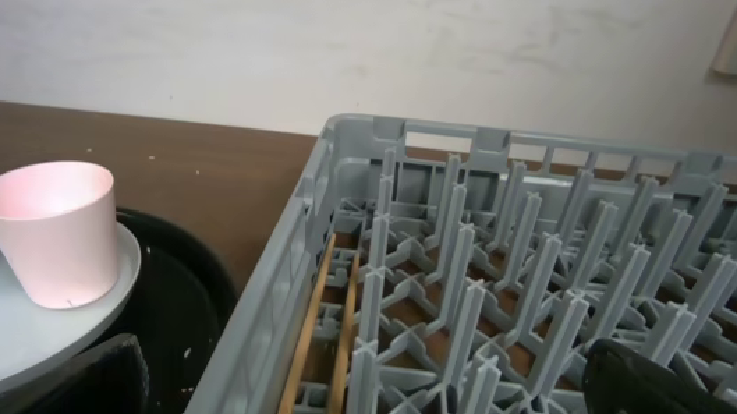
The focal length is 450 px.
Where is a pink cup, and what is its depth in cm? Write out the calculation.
Location: (45, 204)
Edges: (42, 164), (51, 307)
Span in the image = sqrt((51 - 42)**2 + (307 - 164)**2) = 143 px
Actual span ~ 10.0 cm
Distance = focal length * actual span / span in the image = 450 * 10.0 / 143 = 31.5 cm
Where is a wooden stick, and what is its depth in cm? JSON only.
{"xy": [286, 404], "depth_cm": 24.8}
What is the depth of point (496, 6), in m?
0.527
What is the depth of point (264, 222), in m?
0.442
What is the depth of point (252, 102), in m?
0.622
